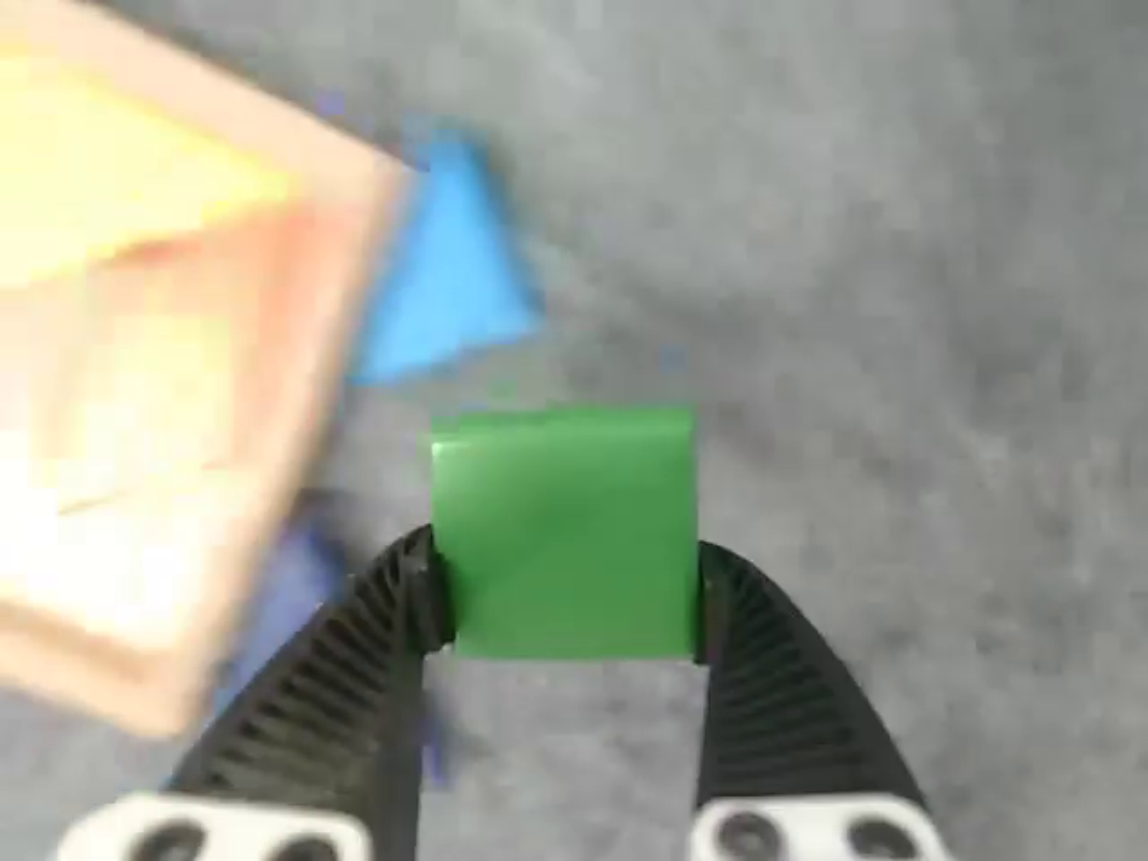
From the camera's view, which side of the yellow triangle at (101, 178) faces away from the green square, left or right, so a sideways reach there won't hit the green square? -> left
If a horizontal line sweeps up the photo from its bottom edge, which would it touch first, the yellow triangle at (101, 178) or the green square? -> the green square
If a robot that mixes up left and right were told to grab the one on the left in this view, which of the yellow triangle at (101, 178) or the green square would it grab? -> the green square
Reading the picture as a north-up map, is the small blue triangle at (452, 295) further south than the green square? -> no
